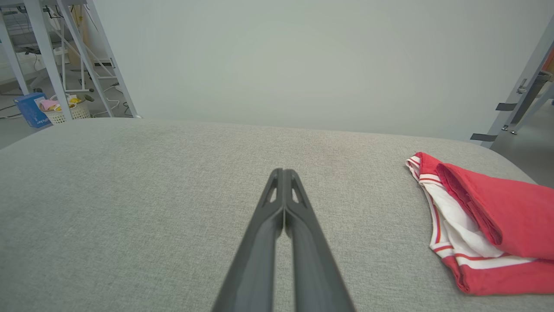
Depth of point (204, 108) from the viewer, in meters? 0.744m.
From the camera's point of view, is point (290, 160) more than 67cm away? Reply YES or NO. NO.
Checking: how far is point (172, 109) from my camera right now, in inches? 30.9in.
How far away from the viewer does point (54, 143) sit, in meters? 0.432m.
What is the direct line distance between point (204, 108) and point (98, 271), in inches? 23.8in.
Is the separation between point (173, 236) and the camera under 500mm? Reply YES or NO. YES.
